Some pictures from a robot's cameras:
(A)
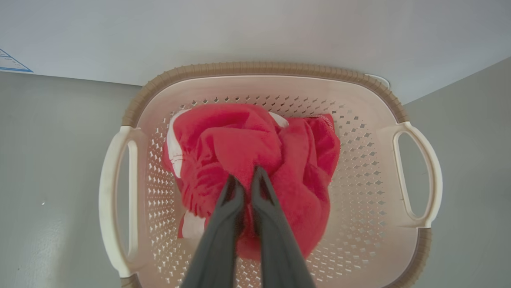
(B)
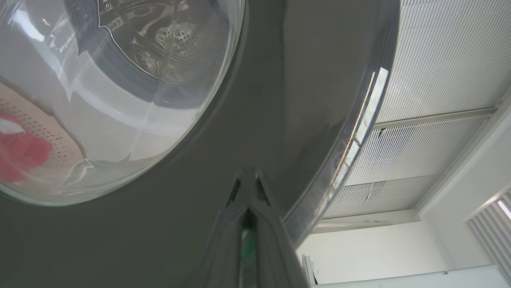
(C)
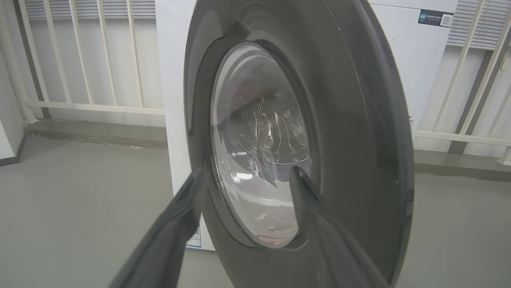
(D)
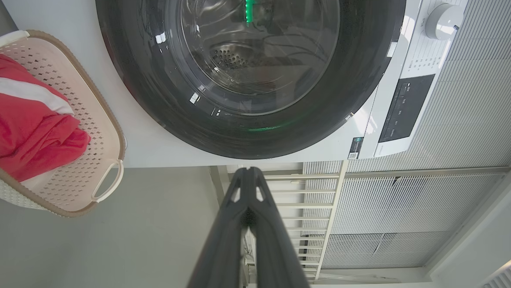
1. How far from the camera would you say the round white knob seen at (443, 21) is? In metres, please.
0.352 metres or so.
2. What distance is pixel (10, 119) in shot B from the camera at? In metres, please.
Somewhere near 0.377 metres.
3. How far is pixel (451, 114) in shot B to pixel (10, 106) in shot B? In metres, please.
approx 2.226 metres
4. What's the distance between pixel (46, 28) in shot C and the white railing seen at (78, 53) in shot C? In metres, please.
Straight line: 0.205 metres.
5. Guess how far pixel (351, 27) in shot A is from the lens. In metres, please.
About 0.173 metres from the camera.
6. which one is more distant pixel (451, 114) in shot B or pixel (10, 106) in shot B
The farther one is pixel (451, 114) in shot B.
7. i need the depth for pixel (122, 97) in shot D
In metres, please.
I'd say 0.433 metres.
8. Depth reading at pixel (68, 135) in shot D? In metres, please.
Approximately 0.371 metres.
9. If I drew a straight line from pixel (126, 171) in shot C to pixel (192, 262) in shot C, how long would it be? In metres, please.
Straight line: 0.666 metres.
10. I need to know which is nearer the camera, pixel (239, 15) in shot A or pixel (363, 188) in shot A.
Pixel (239, 15) in shot A is closer.
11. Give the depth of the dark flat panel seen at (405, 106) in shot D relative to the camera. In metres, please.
Roughly 0.464 metres from the viewpoint.
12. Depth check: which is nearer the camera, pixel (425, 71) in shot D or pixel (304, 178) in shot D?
Pretty sure it's pixel (425, 71) in shot D.
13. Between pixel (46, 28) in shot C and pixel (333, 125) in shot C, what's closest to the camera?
Pixel (333, 125) in shot C, I think.
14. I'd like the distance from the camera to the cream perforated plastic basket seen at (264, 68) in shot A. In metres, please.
0.218 metres from the camera.
